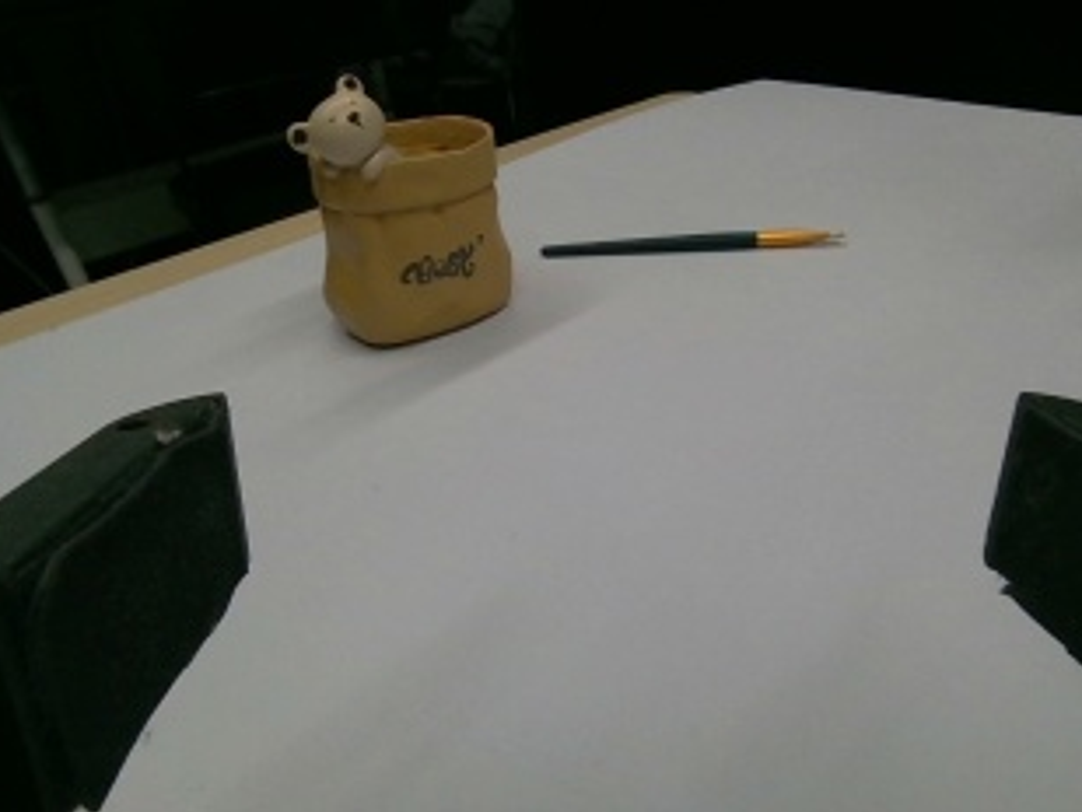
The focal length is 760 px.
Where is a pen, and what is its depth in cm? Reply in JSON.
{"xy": [730, 239], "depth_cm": 38.7}
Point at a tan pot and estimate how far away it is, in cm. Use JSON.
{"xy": [418, 285], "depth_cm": 31.3}
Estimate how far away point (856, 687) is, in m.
0.177
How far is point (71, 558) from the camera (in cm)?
6.3
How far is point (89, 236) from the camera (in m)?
1.468
